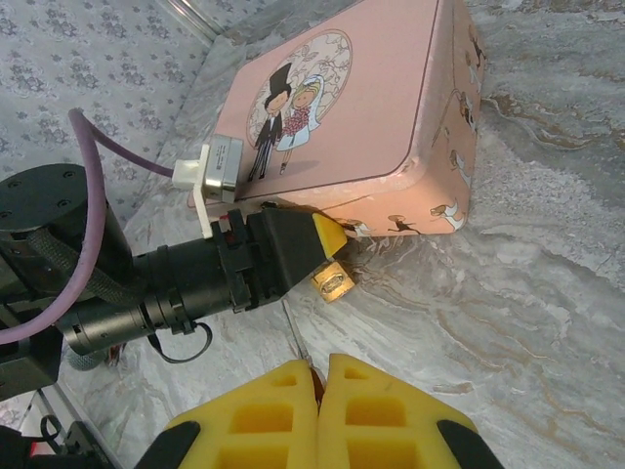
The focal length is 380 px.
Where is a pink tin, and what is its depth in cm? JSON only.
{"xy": [360, 107], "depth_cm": 25.1}
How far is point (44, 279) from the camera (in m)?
0.198
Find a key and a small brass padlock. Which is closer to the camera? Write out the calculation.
Key: pixel (293, 332), depth ≈ 32.9 cm
Small brass padlock: pixel (333, 283), depth ≈ 29.5 cm
Depths: 29.5 < 32.9
Closer: small brass padlock
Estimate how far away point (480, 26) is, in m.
0.329
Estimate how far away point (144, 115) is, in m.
0.753
